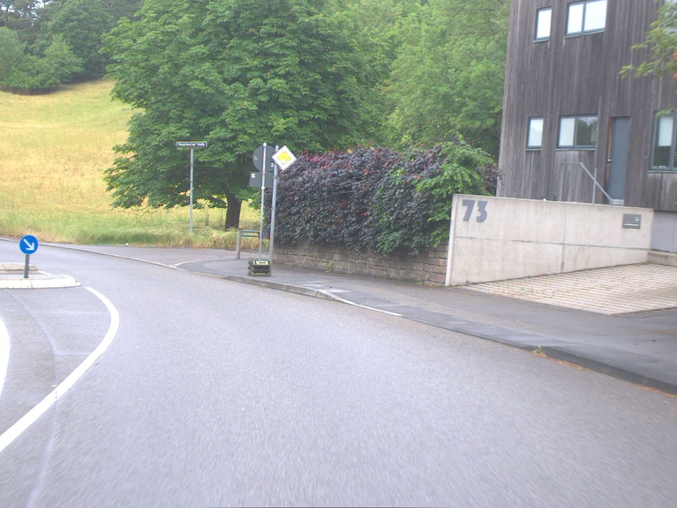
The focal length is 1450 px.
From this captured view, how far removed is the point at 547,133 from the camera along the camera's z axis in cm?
3812

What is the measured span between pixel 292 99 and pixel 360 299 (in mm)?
29073

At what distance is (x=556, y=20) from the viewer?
3790 centimetres

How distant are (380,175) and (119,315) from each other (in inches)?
462

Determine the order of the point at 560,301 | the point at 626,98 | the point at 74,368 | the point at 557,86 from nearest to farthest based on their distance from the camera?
1. the point at 74,368
2. the point at 560,301
3. the point at 626,98
4. the point at 557,86

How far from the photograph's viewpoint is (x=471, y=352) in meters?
17.5

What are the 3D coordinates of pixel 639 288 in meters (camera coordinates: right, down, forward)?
(5.59, 0.64, 26.96)

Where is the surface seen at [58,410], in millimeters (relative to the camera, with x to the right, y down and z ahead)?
(-2320, 1287, 11988)

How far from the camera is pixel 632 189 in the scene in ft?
112

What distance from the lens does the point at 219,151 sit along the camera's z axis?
54.3 metres

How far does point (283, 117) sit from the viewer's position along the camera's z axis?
180 feet

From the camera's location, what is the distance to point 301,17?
55.8 meters

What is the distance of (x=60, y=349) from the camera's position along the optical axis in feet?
57.4

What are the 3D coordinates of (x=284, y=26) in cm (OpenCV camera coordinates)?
(-207, -860, 5510)

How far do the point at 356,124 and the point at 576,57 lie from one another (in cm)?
2105

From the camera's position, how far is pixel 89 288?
30390mm

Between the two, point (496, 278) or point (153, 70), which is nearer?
point (496, 278)

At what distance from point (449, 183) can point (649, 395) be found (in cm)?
1570

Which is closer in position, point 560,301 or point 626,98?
point 560,301

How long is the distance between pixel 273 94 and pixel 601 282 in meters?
28.3

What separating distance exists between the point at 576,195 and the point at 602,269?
6832mm

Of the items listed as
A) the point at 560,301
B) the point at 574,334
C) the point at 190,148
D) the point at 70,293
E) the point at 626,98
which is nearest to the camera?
the point at 574,334

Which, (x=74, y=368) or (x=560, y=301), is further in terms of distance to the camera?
(x=560, y=301)
